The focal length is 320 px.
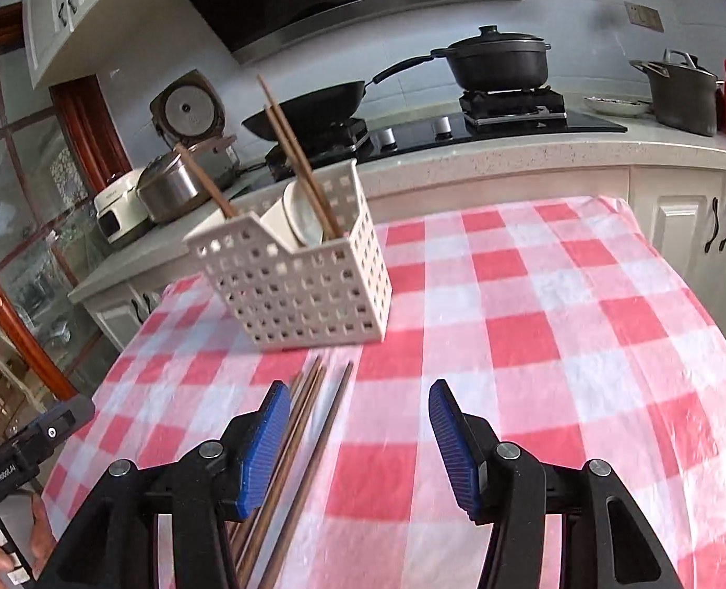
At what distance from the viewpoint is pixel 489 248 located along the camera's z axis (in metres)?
0.365

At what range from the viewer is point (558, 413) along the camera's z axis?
18.0cm

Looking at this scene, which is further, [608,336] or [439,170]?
[439,170]

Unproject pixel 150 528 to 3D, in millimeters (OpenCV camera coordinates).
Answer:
(-52, 56, 50)

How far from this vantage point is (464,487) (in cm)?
7.0

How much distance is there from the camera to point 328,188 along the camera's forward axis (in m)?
0.287

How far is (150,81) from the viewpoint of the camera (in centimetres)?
86.1

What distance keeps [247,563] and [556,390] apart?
24.6 centimetres

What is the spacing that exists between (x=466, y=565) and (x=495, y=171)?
451mm

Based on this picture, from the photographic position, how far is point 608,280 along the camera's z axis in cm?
25.7

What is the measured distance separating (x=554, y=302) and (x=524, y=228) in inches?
6.08

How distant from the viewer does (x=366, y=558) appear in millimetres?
142

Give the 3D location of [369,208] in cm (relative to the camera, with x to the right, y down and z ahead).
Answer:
(1.1, -13.5, 49.3)

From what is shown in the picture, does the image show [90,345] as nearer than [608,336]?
No

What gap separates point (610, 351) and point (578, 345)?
0.030 metres

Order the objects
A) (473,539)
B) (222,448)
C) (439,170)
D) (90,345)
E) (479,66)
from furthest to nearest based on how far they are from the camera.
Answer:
(90,345) → (479,66) → (439,170) → (473,539) → (222,448)

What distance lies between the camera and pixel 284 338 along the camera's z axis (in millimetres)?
310

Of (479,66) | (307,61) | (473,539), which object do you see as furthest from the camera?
(307,61)

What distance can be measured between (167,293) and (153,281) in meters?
0.094

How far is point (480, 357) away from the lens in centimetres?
24.3

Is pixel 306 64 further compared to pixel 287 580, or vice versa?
pixel 306 64

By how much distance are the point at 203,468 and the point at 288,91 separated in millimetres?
1114

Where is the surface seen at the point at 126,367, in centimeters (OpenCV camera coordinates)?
(-38.6, 11.4, 41.2)
